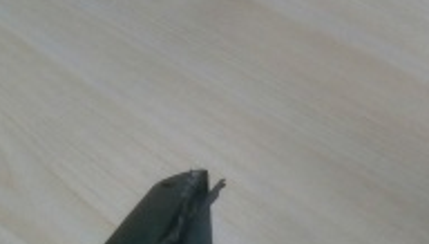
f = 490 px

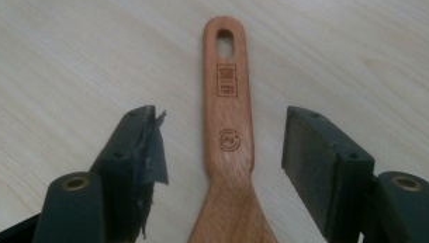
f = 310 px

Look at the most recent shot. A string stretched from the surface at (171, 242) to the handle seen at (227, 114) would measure 6.8 cm.
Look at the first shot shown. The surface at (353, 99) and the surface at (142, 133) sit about 8.2 cm from each other.
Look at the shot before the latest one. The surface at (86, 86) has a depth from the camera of 20.9 cm.
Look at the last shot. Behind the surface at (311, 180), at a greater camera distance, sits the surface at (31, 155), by 6.6 cm.
